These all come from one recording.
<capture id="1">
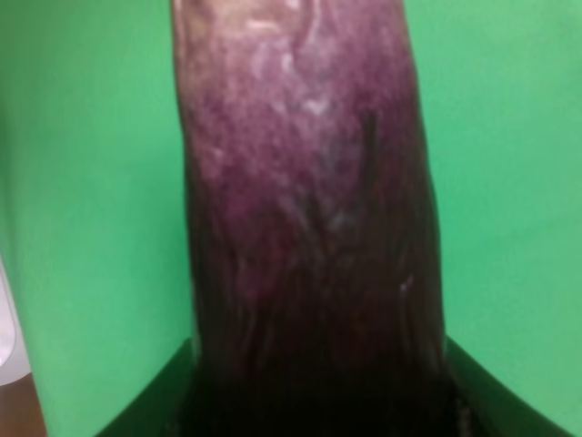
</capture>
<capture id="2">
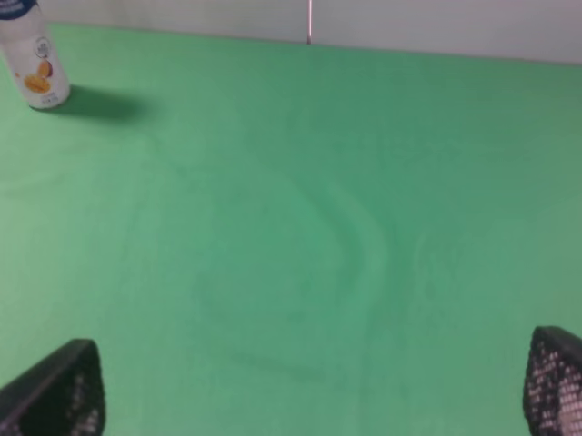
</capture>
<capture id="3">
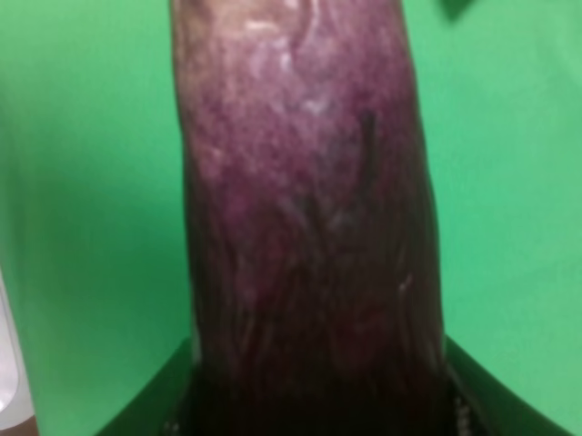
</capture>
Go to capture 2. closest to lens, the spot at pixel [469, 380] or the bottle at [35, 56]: The spot at pixel [469, 380]
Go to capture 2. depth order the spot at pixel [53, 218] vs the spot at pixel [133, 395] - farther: The spot at pixel [53, 218]
